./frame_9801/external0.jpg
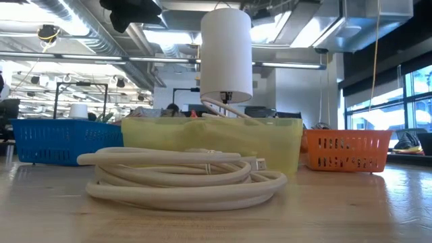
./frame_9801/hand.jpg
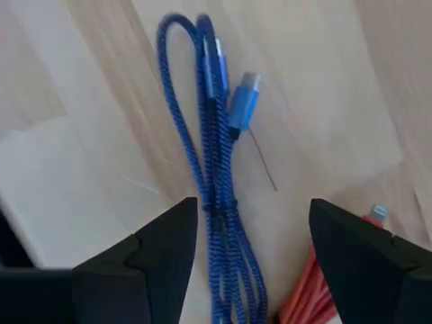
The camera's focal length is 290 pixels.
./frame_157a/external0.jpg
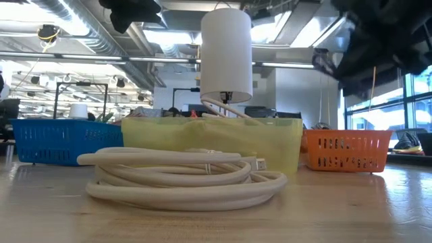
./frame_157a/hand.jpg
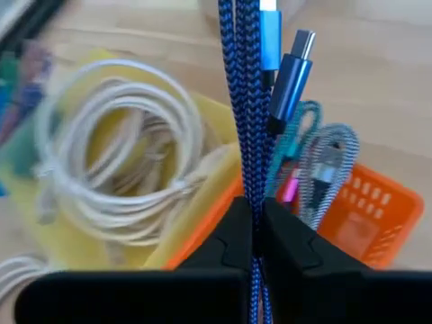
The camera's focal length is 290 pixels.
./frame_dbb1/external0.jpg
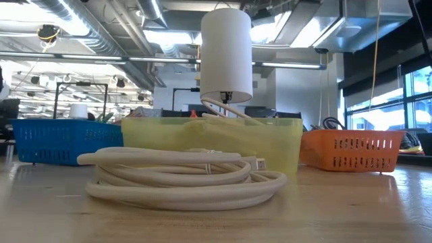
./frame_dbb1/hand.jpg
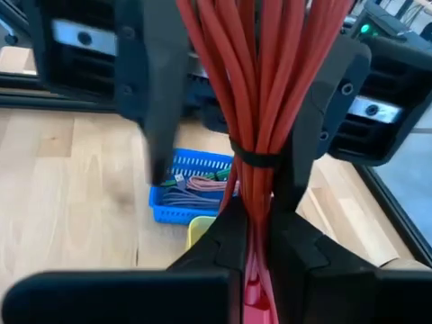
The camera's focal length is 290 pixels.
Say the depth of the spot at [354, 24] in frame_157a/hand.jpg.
approximately 0.312 m
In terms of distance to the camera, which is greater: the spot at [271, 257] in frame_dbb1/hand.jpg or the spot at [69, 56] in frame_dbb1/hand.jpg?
the spot at [69, 56] in frame_dbb1/hand.jpg
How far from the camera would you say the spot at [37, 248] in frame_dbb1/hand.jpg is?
approximately 0.371 m
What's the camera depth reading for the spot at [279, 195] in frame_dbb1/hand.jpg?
approximately 0.092 m
